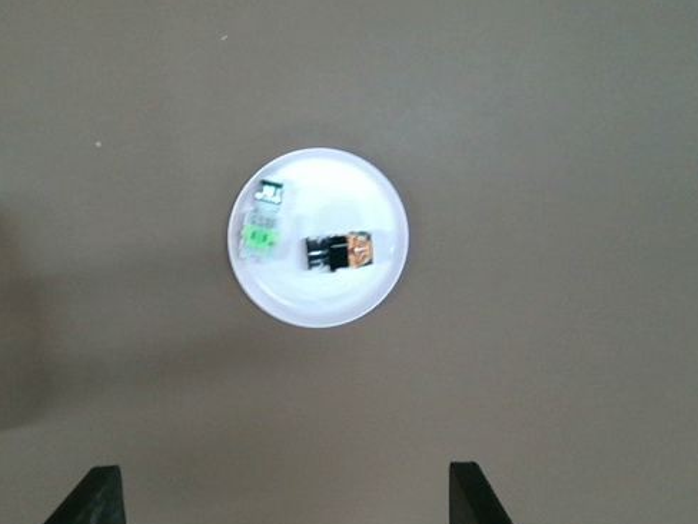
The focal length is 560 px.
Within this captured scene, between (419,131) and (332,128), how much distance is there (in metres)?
0.090

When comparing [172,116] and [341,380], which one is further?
[341,380]

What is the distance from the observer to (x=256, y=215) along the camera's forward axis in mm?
550

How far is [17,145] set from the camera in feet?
1.803

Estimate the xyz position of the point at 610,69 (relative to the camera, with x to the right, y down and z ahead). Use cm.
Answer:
(26.7, -19.7, 58.1)

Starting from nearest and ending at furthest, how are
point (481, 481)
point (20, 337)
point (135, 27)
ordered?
1. point (481, 481)
2. point (135, 27)
3. point (20, 337)

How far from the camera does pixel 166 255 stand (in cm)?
57.6

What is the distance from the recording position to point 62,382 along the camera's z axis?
1.927 ft

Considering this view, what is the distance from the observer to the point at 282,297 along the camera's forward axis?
0.589 m

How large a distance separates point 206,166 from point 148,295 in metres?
0.151

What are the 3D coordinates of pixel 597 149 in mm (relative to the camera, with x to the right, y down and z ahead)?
(259, -117, 591)

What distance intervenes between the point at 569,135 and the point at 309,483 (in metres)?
0.473

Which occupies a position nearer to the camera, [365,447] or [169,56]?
[169,56]

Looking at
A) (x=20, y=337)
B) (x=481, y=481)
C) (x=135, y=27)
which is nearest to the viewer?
(x=481, y=481)

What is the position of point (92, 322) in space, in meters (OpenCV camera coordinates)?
(-0.277, 0.066, 0.581)

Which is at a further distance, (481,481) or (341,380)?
(341,380)

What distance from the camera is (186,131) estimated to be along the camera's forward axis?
0.560 m

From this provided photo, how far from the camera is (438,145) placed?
22.83 inches

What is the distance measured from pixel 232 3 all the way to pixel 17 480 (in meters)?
0.569

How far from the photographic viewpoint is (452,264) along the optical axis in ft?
1.964

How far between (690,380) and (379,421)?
354 millimetres

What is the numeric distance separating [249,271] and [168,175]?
0.426ft

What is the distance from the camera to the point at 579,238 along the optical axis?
1.980 feet
